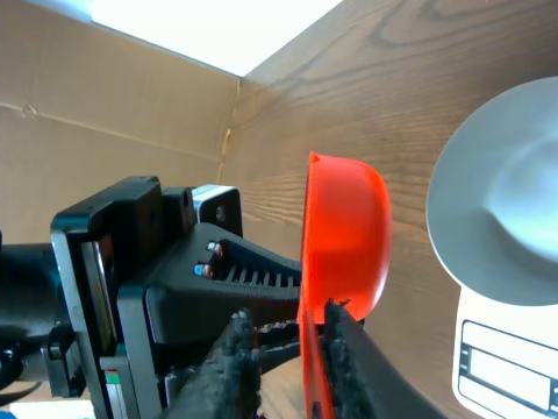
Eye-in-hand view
Operator: Depth of the point at x=422, y=63 from the viewer (cm)?
Robot: 39.3 cm
Operator: Depth of the point at x=522, y=250 from the viewer (cm)?
Robot: 22.9 cm
Operator: Depth of the point at x=340, y=55 from the viewer (cm)?
Robot: 54.3 cm
Operator: Depth of the point at x=443, y=199 from the viewer (cm)?
Robot: 24.4 cm
Operator: Depth of the point at x=85, y=54 from the viewer (cm)?
Robot: 79.8 cm
Operator: Depth of the point at x=259, y=99 from the viewer (cm)?
Robot: 80.1 cm
Operator: What's the depth to the point at x=157, y=33 (cm)?
Robot: 81.5 cm
